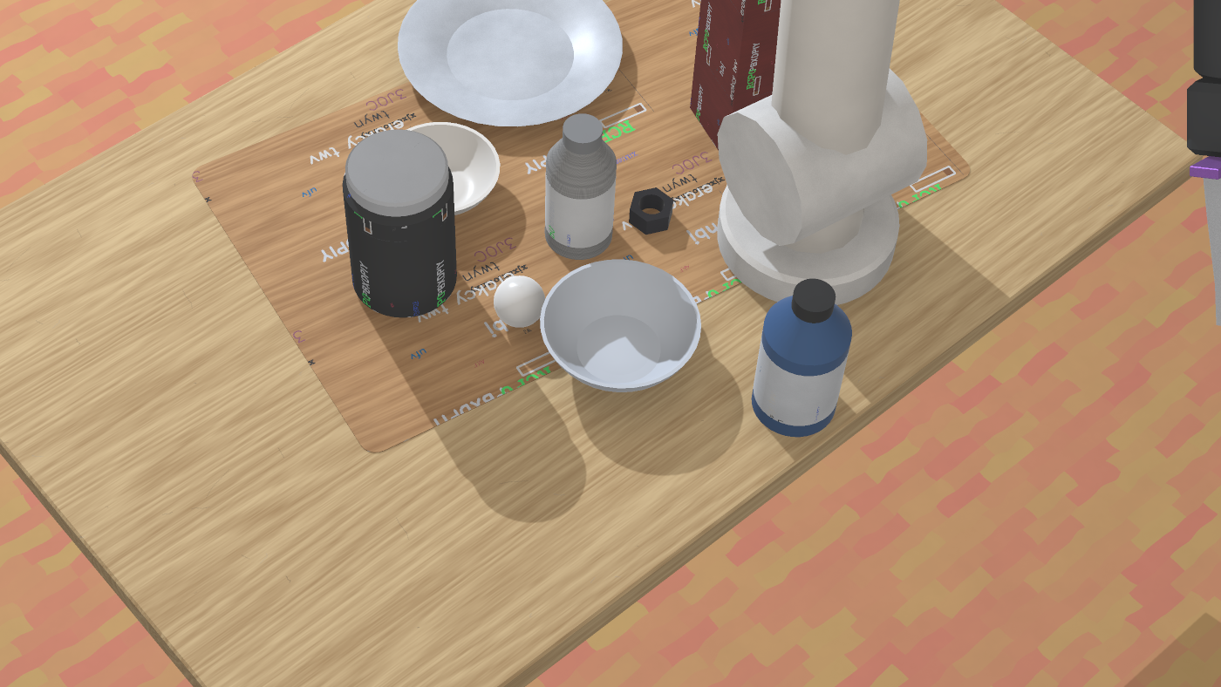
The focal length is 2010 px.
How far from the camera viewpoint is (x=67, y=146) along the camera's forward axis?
2558mm

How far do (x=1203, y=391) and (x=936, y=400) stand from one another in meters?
0.323

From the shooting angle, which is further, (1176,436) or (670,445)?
(1176,436)

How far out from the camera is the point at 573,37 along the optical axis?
173.6 centimetres

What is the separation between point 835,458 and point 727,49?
842mm

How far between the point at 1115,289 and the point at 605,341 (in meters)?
1.132

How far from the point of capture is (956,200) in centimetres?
165.0

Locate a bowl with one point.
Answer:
[620, 324]

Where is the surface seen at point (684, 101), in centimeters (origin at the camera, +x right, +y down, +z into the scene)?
(6.2, -20.5, 170.4)

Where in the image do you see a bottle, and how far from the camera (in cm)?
[580, 190], 153.0 cm

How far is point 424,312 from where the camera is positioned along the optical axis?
155.1cm

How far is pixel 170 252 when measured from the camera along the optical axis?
158.8 centimetres

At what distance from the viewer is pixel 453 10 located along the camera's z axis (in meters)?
1.744

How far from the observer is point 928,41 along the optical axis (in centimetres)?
175.8

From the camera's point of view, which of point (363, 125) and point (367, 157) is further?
point (363, 125)

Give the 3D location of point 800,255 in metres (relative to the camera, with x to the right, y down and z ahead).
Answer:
(0.147, -0.069, 1.564)

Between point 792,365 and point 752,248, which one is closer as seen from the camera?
point 792,365

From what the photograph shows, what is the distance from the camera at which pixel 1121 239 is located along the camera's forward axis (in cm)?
253.4

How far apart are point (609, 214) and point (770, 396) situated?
20.5cm
